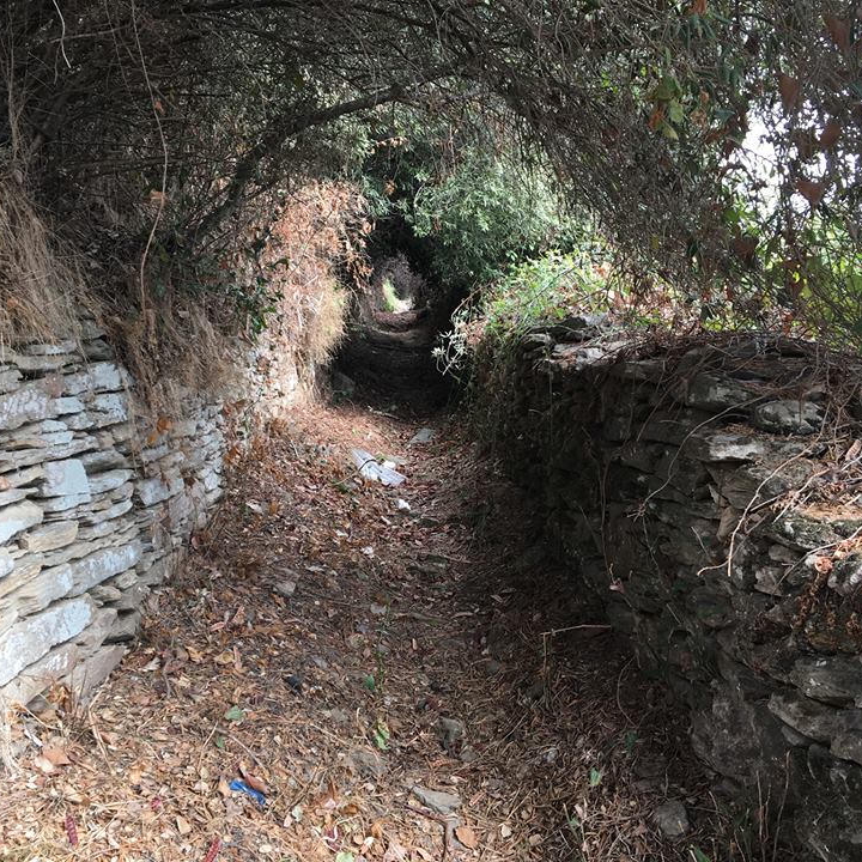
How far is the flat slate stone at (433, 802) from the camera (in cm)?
355.7
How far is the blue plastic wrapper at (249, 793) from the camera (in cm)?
331.2
